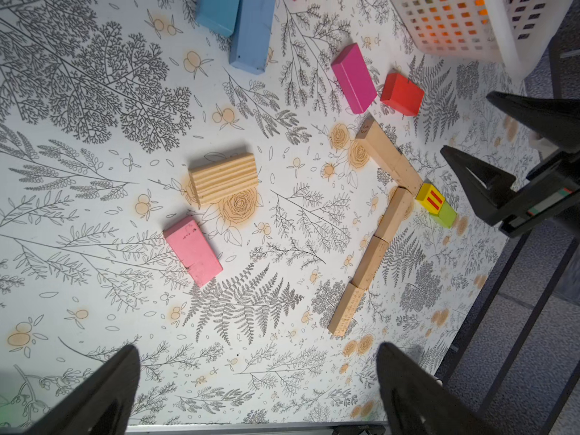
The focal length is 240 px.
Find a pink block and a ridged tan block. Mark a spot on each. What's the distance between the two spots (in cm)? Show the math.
Pink block: pixel (184, 237), depth ≈ 21.5 cm
Ridged tan block: pixel (220, 178), depth ≈ 21.6 cm
Difference in the image plane ≈ 5.8 cm
Depth difference = 21.6 - 21.5 = 0.1 cm
Straight-line distance = √(difference in the image plane² + depth difference²) = √(5.8² + 0.1²) = 5.8 cm
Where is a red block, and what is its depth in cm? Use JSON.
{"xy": [402, 94], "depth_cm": 29.2}
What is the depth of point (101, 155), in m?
0.183
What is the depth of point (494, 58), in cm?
23.8
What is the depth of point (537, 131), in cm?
20.7
